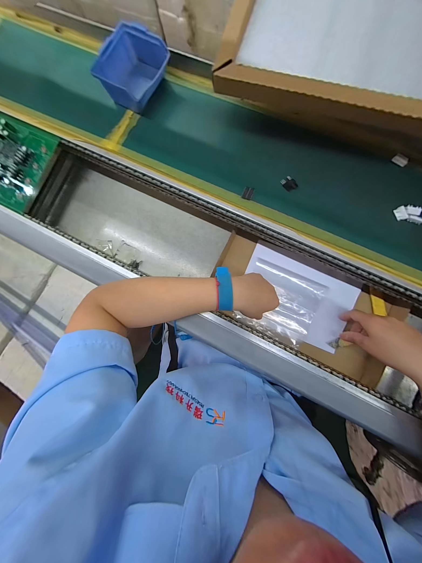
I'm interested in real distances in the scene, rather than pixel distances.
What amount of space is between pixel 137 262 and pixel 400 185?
503 millimetres

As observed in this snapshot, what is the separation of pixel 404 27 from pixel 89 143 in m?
0.484

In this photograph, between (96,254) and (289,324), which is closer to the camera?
(96,254)

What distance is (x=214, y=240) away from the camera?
16.65 inches

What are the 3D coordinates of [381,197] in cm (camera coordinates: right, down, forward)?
(27.2, -13.3, 29.8)

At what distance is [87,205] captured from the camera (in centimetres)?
47.5

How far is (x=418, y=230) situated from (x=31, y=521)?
0.488m

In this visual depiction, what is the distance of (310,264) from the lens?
1.307 feet

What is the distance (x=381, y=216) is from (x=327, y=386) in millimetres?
275

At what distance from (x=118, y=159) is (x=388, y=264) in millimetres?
481

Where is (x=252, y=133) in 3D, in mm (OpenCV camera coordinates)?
(72, -256, 323)

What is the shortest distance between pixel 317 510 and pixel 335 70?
0.459m

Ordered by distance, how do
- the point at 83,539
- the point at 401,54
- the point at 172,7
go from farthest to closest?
the point at 172,7
the point at 401,54
the point at 83,539

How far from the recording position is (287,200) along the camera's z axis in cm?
30.3

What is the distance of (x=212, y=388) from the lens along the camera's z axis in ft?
0.804

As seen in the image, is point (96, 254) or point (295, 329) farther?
point (295, 329)

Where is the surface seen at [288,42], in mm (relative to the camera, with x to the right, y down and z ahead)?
(101, -310, 243)

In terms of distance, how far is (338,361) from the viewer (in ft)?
1.285

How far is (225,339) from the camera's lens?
29.2 cm

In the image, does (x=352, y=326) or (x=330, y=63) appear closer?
(x=330, y=63)

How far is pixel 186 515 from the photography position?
0.116m

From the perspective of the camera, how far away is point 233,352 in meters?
0.289

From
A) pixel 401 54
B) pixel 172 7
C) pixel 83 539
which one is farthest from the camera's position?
pixel 172 7
